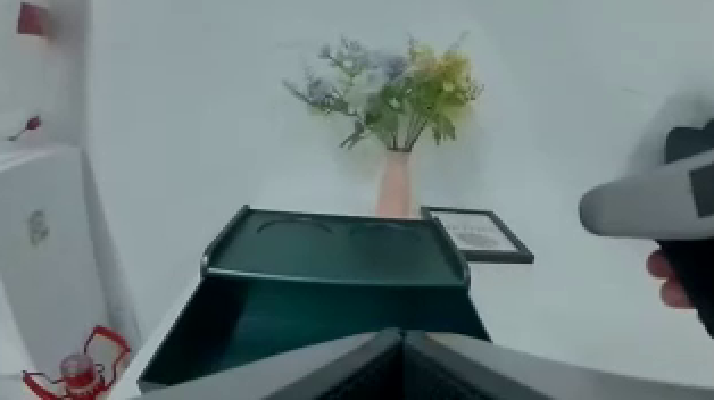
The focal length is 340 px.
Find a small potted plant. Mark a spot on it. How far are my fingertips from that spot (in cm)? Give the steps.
Where the fingertips would meet: pixel (412, 323), depth ≈ 11.0 cm
Small potted plant: pixel (396, 96), depth ≈ 48.7 cm
Ahead = object depth − fingertip depth = 48.7 − 11.0 = 37.7 cm
Right of the fingertips ≈ 0.3 cm
Down from the fingertips ≈ -15.4 cm
Total distance = √(ahead² + right² + down²) = √(37.7² + 0.3² + (-15.4)²) = 40.7 cm
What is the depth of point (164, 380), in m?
0.173
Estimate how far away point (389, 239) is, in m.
0.376
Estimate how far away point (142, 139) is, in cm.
62.7
